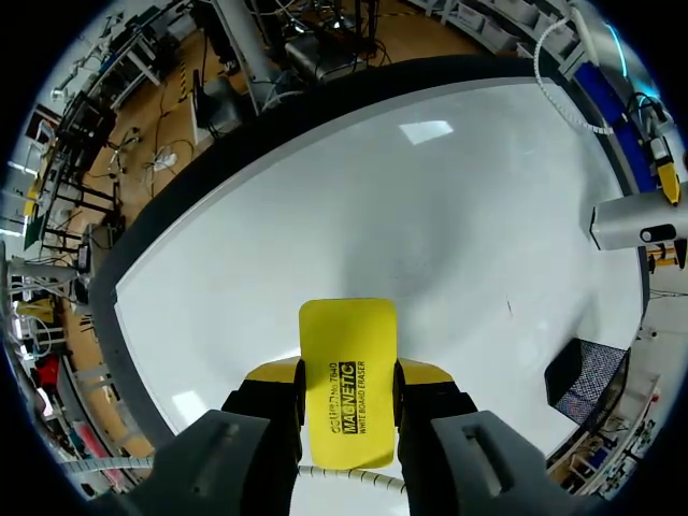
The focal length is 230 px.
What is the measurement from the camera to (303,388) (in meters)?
0.090

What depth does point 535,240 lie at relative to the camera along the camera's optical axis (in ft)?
0.581

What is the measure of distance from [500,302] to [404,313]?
9.6 centimetres

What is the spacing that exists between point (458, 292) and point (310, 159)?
178 millimetres

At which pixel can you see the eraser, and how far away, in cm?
(346,381), 9.7 cm

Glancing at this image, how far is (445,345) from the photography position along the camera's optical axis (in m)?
0.176

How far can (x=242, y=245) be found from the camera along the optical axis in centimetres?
18.9

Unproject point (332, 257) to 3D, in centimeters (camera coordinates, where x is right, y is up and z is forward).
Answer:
(-1.4, 0.5, 18.5)

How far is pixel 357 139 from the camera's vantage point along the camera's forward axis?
191 mm

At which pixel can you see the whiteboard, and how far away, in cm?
(430,215), 18.4 cm

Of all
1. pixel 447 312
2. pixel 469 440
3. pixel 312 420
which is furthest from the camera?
pixel 447 312

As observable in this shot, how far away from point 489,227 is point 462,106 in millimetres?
145

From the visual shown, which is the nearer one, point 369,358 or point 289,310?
point 369,358

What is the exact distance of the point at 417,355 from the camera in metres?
0.176

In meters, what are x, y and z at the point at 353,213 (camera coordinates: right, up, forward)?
(0.003, 0.041, 0.187)

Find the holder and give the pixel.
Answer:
(586, 381)

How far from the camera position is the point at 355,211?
18.7 centimetres

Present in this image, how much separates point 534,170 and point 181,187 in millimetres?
412

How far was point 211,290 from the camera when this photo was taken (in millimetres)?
188

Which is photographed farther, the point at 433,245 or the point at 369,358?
the point at 433,245
